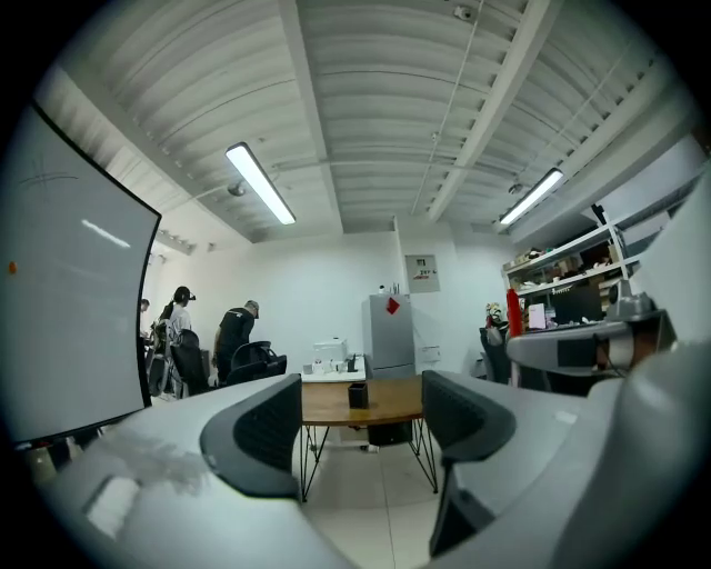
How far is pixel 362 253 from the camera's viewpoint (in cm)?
256.5

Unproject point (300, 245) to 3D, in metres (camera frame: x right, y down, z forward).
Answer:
(-0.974, -0.720, 2.623)

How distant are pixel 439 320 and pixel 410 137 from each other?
217.0 cm

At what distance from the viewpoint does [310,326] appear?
2360 mm

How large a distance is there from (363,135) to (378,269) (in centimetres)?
172.4

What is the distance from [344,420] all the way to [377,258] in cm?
220.8

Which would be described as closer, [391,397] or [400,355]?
[391,397]

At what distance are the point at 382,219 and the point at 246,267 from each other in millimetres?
2472

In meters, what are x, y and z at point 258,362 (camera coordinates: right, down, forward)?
(-0.534, 0.389, 0.763)

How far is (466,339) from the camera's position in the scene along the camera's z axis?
2088mm

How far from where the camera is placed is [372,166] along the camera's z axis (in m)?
1.624

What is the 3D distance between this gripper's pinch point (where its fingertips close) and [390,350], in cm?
177.6

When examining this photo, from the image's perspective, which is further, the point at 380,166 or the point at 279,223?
the point at 279,223

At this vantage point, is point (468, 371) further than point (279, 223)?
No

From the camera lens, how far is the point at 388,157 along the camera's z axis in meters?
1.492

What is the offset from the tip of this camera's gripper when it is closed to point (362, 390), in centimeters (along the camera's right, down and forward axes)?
(0.6, 46.2, 66.5)

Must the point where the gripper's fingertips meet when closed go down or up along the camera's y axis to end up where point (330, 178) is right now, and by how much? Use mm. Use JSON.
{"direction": "up", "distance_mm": 1190}

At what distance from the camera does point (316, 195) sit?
200.4 centimetres

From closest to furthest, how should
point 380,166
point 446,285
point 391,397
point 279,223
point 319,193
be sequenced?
1. point 391,397
2. point 380,166
3. point 319,193
4. point 446,285
5. point 279,223

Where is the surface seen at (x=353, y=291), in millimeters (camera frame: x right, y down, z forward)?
(-89, 42, 2442)

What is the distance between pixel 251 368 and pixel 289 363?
1782 millimetres

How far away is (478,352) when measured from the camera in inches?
87.46

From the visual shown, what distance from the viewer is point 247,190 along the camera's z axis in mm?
1728

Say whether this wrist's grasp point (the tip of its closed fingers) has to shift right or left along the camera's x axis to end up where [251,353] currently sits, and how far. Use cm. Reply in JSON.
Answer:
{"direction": "left", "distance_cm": 61.6}

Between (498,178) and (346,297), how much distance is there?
8.838 feet

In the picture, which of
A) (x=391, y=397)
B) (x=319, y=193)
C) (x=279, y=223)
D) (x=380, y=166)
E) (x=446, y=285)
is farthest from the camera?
(x=279, y=223)

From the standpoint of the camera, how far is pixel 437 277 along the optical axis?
2.262m
